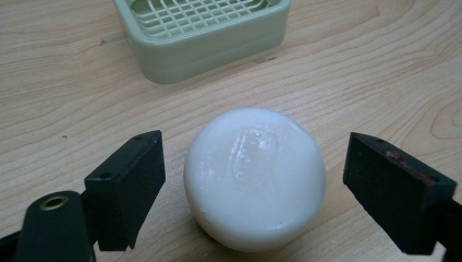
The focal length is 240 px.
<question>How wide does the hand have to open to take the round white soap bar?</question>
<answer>6.1 cm</answer>
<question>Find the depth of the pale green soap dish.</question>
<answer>15.0 cm</answer>
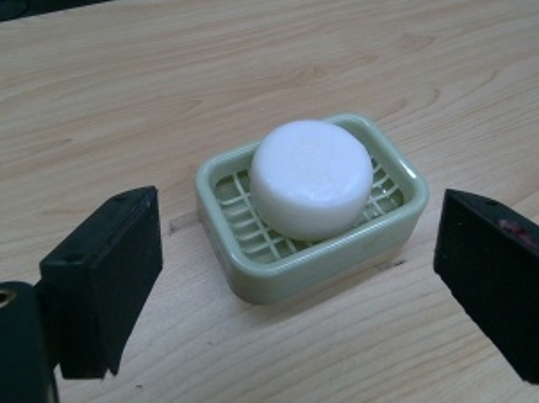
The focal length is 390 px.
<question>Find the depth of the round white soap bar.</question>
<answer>19.7 cm</answer>
